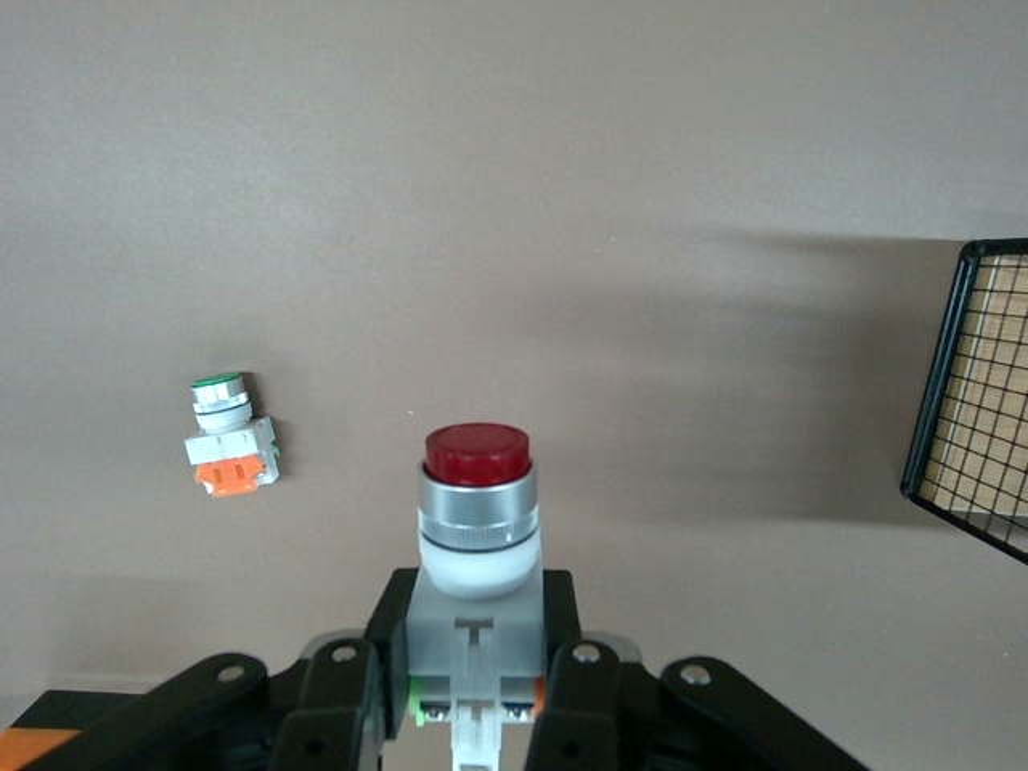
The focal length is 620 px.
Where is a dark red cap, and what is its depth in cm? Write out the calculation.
Location: (479, 453)
Opposite edges: (426, 455), (529, 455)
Size in the image = 529 − 426 = 103 px
Actual size ≈ 2.2 cm
Distance from the camera = focal length × actual size ÷ size in the image = 620 × 2.2 ÷ 103 = 13.2 cm
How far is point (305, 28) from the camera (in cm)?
31.2
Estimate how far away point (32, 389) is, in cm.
34.3
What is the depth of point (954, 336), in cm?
36.2
